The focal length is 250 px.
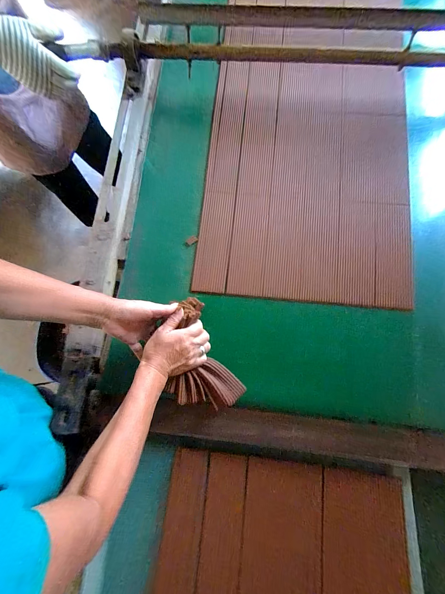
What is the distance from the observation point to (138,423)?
0.354 meters

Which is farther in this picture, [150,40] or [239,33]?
[150,40]

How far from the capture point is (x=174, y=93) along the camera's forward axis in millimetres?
692

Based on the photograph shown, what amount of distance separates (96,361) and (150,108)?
0.643 metres

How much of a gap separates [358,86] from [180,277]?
582 millimetres

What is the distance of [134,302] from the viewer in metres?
0.424

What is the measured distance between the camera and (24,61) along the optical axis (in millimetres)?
516

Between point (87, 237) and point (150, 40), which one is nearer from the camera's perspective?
point (150, 40)

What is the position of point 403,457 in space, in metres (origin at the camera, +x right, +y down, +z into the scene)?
(0.346, 0.317, 0.467)

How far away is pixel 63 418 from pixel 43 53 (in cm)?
69.8

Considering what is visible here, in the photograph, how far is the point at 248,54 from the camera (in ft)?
1.964

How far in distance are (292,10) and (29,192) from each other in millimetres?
1694

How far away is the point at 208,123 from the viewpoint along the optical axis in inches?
27.49

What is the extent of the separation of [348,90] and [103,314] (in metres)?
0.713

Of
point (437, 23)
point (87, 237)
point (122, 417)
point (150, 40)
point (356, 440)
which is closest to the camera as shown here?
point (122, 417)

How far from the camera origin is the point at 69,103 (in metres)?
1.001

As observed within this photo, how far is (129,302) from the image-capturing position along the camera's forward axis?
0.421 metres

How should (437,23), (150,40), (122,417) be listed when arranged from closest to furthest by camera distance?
1. (122,417)
2. (437,23)
3. (150,40)

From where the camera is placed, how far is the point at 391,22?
0.542 metres

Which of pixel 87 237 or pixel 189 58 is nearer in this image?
pixel 189 58

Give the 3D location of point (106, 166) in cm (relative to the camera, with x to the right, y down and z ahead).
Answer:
(-59.5, -63.6, 132.0)

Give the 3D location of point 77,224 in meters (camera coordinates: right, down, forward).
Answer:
(-0.861, -0.399, 1.509)

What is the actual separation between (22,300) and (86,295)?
7.8cm
